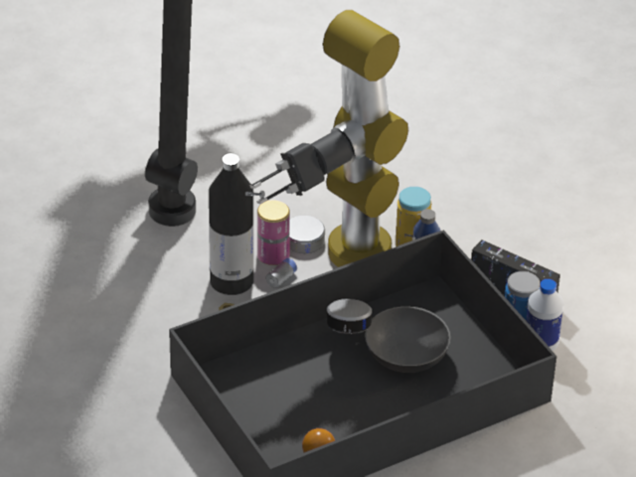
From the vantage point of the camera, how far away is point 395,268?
175.73 inches

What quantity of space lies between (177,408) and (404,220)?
24.53 inches

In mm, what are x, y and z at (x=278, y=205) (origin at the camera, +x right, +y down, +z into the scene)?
(-78, -66, 4517)

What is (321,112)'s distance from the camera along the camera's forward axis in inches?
194.33

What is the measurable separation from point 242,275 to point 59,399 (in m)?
0.454

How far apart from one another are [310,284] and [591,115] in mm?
911

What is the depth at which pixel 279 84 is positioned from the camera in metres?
5.007

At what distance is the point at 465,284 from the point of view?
14.612ft

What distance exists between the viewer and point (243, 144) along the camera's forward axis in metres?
4.849

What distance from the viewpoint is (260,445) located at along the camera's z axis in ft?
13.753

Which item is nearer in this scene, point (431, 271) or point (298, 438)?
point (298, 438)

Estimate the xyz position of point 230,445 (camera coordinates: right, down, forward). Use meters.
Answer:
(-0.160, 0.376, 4.147)

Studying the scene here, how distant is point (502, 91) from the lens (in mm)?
5004

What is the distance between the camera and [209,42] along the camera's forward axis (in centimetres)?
511.8

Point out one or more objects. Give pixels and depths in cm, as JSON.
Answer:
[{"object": "can", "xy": [349, 316], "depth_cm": 431.2}]

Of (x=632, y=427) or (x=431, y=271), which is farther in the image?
(x=431, y=271)

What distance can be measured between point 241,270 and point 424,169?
54.4 centimetres

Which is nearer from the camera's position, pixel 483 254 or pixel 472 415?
pixel 472 415
